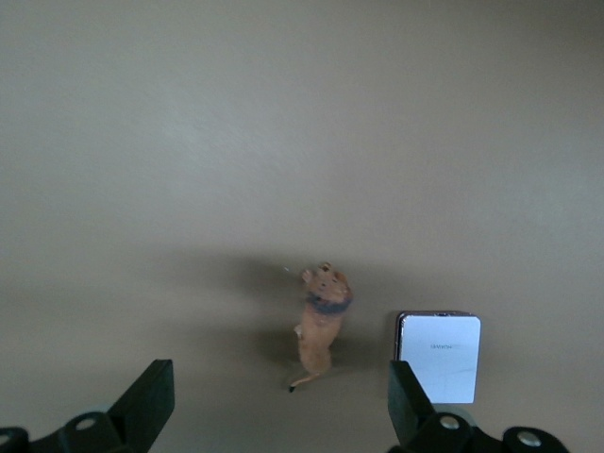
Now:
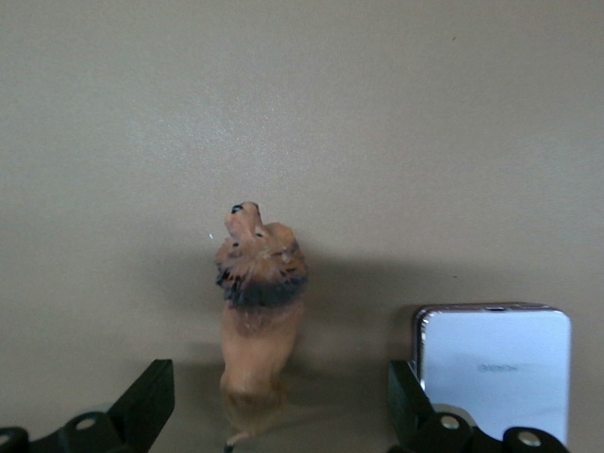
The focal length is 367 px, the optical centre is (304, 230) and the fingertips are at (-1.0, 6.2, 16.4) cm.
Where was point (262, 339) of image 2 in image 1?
[328, 328]
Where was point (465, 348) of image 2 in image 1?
[424, 335]
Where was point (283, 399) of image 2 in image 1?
[329, 360]
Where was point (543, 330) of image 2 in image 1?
[466, 327]
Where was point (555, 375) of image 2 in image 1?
[471, 351]
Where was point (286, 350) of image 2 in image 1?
[335, 333]
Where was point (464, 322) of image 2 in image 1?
[424, 321]
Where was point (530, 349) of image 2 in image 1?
[459, 337]
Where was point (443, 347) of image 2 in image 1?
[412, 335]
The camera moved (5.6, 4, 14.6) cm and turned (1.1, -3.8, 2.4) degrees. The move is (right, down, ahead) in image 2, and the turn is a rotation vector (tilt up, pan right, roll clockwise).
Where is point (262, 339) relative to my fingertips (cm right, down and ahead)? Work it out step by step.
Match in image 1: (328, 328)
Lens distortion: small
Corrected for the turn = (328, 328) rotated by (-1.1, 3.8, -2.4) degrees = (357, 335)
Shift in x = 357 - 262 = 95 px
Pixels from centre = 357 - 304 = 53 px
Depth = (focal length × move right - pixels from centre × move ahead) / shift = (367 × 5.6 - 53 × 14.6) / 95 = (2055.2 - 773.8) / 95 = 1281.4 / 95 = 13.5 cm
Right of the camera = (x - centre x) × depth / focal length = (262 - 304) × 13.5 / 367 = -1.5 cm
Down from the camera = (y - centre y) × depth / focal length = (339 - 230) × 13.5 / 367 = 4.0 cm
From the fingertips = (right, down, depth) - fingertips = (-1.5, 4.0, 13.5) - (-1.0, 6.2, 16.4) = (-0.5, -2.2, -2.9) cm
Between the fingers? no
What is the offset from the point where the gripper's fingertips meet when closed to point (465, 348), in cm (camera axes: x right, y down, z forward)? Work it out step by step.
Match in image 1: (424, 335)
Lens distortion: small
Corrected for the turn = (424, 335) rotated by (-1.1, 3.8, -2.4) degrees = (457, 340)
Shift in x = 457 - 465 = -8 px, too small to triangulate
Depth by eye ≈ 18.6 cm
Right of the camera = (x - centre x) × depth / focal length = (465 - 304) × 18.6 / 367 = 8.2 cm
Down from the camera = (y - centre y) × depth / focal length = (348 - 230) × 18.6 / 367 = 6.0 cm
From the fingertips = (right, down, depth) - fingertips = (8.2, 6.0, 18.6) - (-1.0, 6.2, 16.4) = (9.2, -0.2, 2.2) cm
Between the fingers? no
